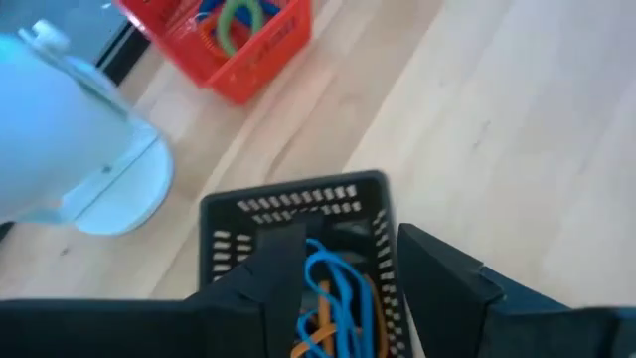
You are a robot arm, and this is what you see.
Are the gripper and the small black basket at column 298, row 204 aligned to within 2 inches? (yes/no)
Yes
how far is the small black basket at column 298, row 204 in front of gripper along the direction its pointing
9.2 centimeters ahead.
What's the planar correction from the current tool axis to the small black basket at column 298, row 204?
Shift 2.5 centimeters left and 2.8 centimeters down.
